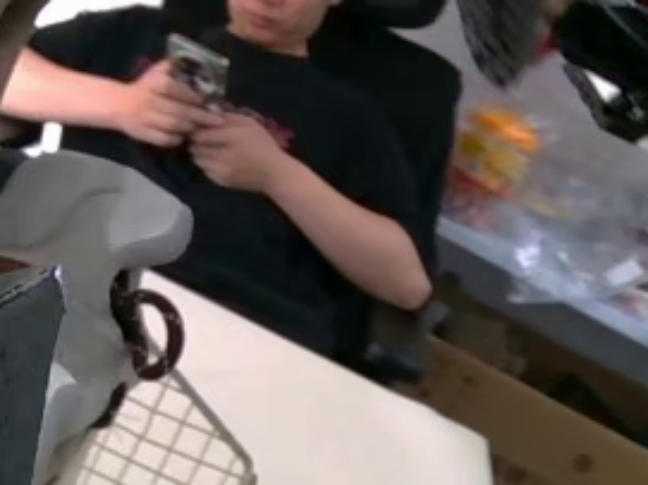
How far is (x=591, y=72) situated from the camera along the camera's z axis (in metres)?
0.387

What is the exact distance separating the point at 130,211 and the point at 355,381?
0.515m

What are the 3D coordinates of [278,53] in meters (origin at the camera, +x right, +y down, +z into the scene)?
(-0.065, -0.267, 1.316)

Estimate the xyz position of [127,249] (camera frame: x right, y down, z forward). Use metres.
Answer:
(-0.057, 0.002, 0.272)

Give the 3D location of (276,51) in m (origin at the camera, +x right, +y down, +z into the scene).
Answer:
(-0.068, -0.271, 1.320)

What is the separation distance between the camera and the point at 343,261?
1.215m

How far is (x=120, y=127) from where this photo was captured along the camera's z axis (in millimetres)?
1155

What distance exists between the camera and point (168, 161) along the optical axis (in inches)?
45.87

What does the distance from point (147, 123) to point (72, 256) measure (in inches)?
35.07

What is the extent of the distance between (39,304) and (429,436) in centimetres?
67.9

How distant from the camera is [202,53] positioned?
3.473 feet

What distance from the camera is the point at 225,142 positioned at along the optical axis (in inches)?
44.86

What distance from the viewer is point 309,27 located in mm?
1323

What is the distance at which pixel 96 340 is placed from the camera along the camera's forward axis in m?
0.267

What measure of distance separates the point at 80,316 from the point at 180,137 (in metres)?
0.891

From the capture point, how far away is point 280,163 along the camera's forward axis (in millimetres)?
1171
